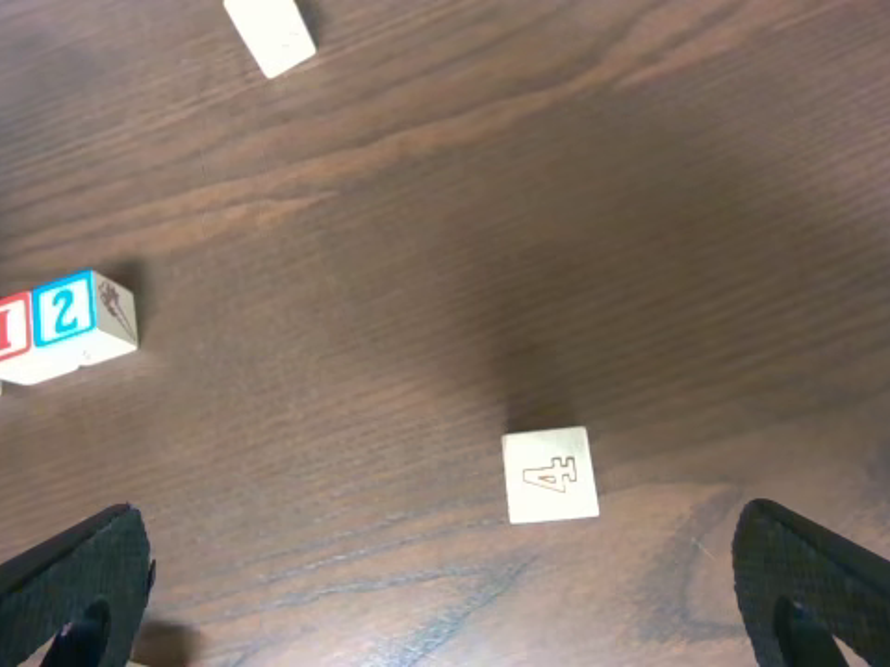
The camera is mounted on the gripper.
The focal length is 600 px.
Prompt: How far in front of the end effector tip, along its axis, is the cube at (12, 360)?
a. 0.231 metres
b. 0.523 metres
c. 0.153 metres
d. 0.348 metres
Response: c. 0.153 metres

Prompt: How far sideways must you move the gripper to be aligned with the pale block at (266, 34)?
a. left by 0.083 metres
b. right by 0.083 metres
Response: a. left by 0.083 metres

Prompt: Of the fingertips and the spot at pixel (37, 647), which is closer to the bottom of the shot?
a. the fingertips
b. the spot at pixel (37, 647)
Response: b. the spot at pixel (37, 647)

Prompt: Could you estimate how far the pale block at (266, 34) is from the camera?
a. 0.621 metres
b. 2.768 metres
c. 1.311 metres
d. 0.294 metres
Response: d. 0.294 metres

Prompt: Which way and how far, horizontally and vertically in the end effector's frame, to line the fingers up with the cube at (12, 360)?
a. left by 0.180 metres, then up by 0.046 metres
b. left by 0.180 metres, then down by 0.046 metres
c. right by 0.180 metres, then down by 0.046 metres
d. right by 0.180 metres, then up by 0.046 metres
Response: b. left by 0.180 metres, then down by 0.046 metres

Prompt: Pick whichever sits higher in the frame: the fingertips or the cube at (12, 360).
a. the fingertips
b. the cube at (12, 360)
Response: b. the cube at (12, 360)

